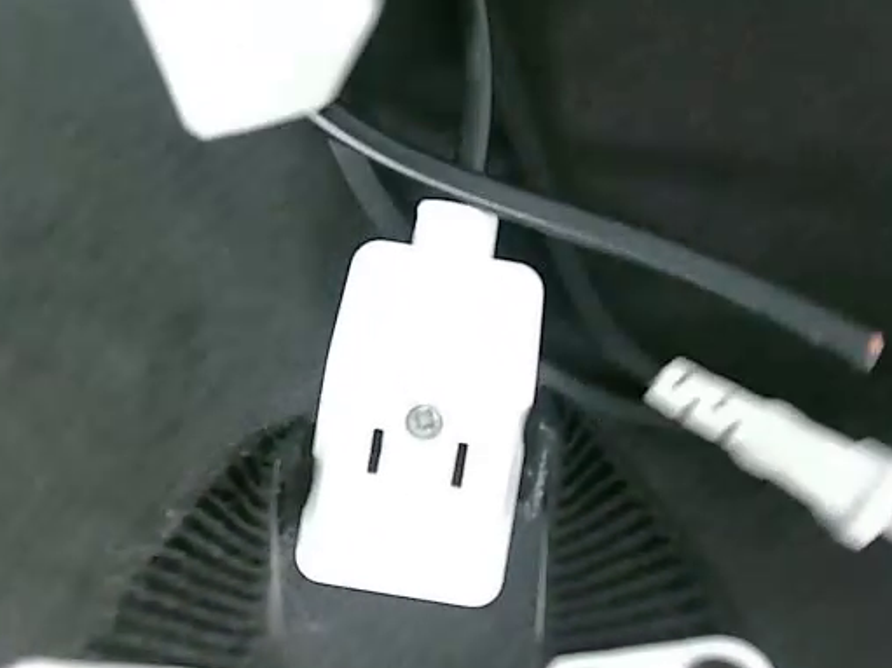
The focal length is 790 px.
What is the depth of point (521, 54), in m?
0.123
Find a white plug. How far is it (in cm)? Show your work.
Pixel: (430, 379)
Endpoints: (394, 593), (460, 205)
Apparent size = sqrt((460 - 394)**2 + (593 - 205)**2) = 394 px
Actual size ~ 5.8 cm
Distance from the camera = focal length * actual size / apparent size = 790 * 5.8 / 394 = 11.6 cm
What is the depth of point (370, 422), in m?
0.118
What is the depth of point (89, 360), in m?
0.142
